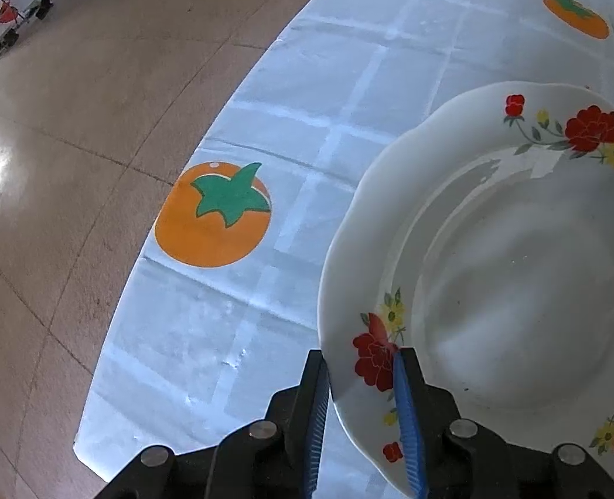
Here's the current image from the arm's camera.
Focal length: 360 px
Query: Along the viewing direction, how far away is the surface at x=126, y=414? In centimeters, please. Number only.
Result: 20.5
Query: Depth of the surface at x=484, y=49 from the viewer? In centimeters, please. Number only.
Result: 25.8
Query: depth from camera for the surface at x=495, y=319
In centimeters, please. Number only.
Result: 12.7
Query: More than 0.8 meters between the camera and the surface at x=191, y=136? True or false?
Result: True.
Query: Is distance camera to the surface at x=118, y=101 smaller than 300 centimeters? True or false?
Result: True.
